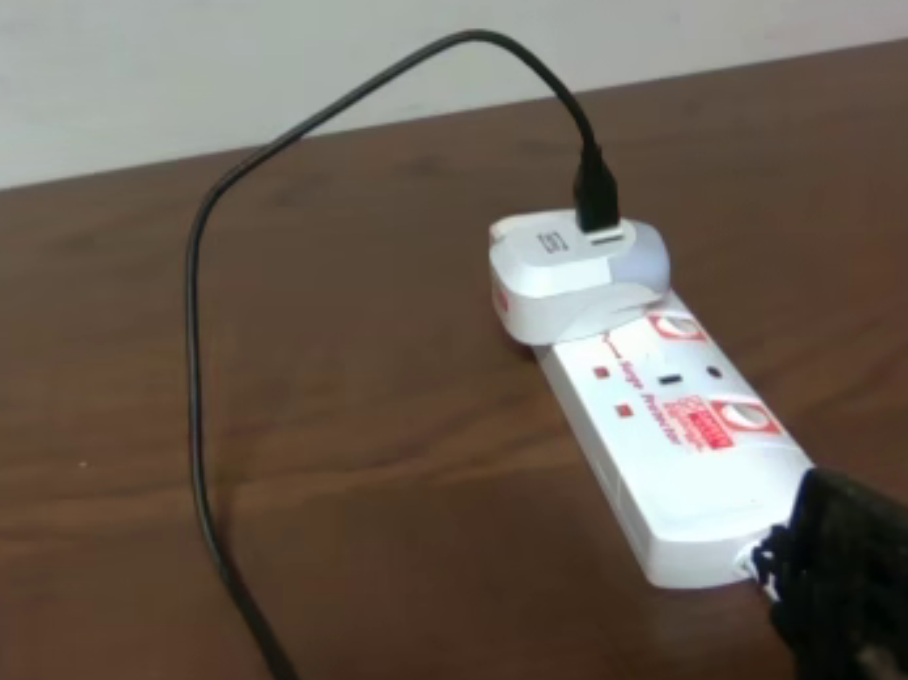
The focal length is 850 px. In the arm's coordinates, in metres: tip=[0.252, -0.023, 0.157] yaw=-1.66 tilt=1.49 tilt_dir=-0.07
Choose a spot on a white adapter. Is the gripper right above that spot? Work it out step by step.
White adapter: pixel (566, 270)
Spot straight below the gripper: below the picture
Gap right in the picture ≈ 0.073 m
Gap up in the picture ≈ 0.221 m
Picture right, in the arm's axes = (cos(yaw), sin(yaw)) = (cos(-1.66), sin(-1.66)) = (-0.089, -0.996)
Picture up, in the arm's axes = (-sin(yaw), cos(yaw)) = (0.996, -0.089)
Move = gap right × picture right + gap up × picture up = 0.073 × (-0.089, -0.996) + 0.221 × (0.996, -0.089) = (0.214, -0.092) m
Goal = tip + move = (0.252, -0.023) + (0.214, -0.092) = (0.466, -0.115) m
Length of the move = √(0.214² + (-0.092)²) = 0.233 m
Lined up (within 0.02 m)? 0.233 ≥ 0.02, so no
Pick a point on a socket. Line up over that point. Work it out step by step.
Socket: pixel (668, 438)
Spot straight below the gripper: below the picture
Gap right in the picture ≈ 0.091 m
Gap up in the picture ≈ 0.156 m
Picture right, in the arm's axes = (cos(yaw), sin(yaw)) = (cos(-1.66), sin(-1.66)) = (-0.089, -0.996)
Picture up, in the arm's axes = (-sin(yaw), cos(yaw)) = (0.996, -0.089)
Move = gap right × picture right + gap up × picture up = 0.091 × (-0.089, -0.996) + 0.156 × (0.996, -0.089) = (0.147, -0.105) m
Goal = tip + move = (0.252, -0.023) + (0.147, -0.105) = (0.399, -0.128) m
Length of the move = √(0.147² + (-0.105)²) = 0.181 m
Already lined up (within 0.02 m)? 0.181 ≥ 0.02, so no
